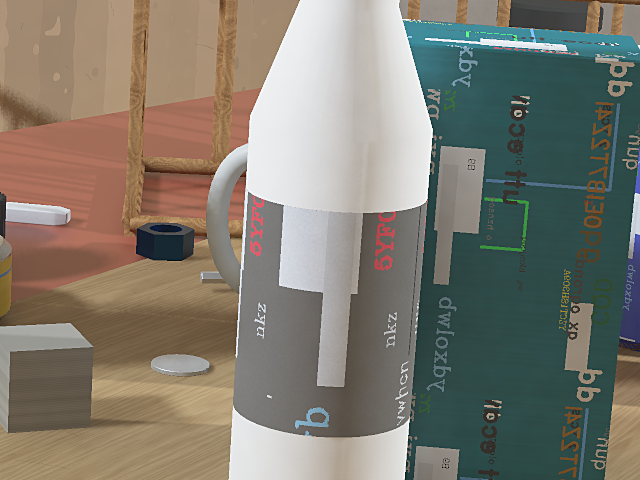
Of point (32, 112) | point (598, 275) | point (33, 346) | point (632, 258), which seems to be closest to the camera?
point (598, 275)

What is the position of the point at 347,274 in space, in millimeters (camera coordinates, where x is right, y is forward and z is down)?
(9, 636, 11)

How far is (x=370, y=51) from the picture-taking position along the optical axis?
2.067ft

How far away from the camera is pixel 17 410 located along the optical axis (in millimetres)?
749

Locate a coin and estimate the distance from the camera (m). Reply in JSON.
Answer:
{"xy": [180, 365], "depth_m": 0.838}

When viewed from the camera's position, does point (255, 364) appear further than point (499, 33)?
No

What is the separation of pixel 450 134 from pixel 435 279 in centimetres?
5.1

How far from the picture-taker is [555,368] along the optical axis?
2.297 feet

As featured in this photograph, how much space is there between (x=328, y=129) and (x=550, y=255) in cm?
10.8

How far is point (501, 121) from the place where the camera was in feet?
2.235

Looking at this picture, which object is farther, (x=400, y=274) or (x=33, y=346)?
(x=33, y=346)

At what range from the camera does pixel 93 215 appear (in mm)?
1101

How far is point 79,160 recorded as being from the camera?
123.9cm

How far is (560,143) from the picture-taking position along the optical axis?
0.682 m

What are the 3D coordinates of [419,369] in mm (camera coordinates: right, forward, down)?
(35, 704, 46)

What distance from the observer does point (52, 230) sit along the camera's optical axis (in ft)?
3.483

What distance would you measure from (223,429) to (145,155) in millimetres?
518

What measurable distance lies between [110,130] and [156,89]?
239 mm
